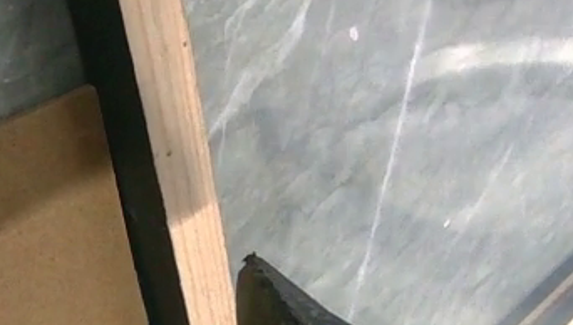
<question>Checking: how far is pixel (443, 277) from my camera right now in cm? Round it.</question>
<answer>31 cm</answer>
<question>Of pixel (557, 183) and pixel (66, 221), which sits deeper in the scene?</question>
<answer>pixel (557, 183)</answer>
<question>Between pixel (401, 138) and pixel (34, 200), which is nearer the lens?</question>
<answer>pixel (34, 200)</answer>
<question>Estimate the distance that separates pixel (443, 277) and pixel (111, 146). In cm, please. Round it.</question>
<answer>19 cm</answer>
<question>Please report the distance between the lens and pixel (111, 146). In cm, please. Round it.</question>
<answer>16 cm</answer>
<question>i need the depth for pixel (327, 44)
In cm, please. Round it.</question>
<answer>21 cm</answer>
